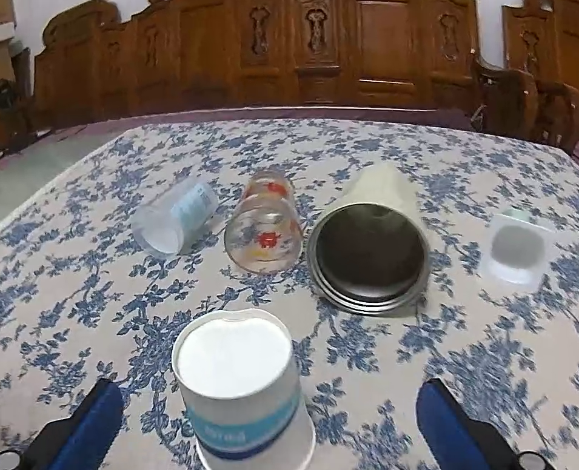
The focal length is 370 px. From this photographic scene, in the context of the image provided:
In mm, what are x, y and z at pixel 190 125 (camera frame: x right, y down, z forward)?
(-214, -244, 777)

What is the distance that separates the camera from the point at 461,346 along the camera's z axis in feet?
0.802

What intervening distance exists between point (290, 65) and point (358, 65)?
0.818 feet

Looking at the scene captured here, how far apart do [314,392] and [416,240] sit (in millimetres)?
132

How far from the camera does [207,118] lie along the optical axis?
127.3 cm

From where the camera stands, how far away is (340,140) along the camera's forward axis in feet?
2.045

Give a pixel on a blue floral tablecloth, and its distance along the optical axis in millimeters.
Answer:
(544, 369), 216 millimeters

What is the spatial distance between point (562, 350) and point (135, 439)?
320 mm

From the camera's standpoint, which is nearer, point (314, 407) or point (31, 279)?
point (314, 407)

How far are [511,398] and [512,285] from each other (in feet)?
0.407

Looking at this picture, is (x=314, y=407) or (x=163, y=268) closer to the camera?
(x=314, y=407)

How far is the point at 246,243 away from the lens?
36.6cm

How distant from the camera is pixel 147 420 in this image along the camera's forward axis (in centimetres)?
20.7

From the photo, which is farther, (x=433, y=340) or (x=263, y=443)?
(x=433, y=340)

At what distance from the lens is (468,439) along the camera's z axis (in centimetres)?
7.5

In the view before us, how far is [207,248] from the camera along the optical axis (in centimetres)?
37.1

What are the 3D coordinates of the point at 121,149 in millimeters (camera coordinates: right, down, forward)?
(-332, -179, 683)

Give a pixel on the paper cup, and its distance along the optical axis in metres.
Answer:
(242, 406), 0.134 metres

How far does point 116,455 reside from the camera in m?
0.183
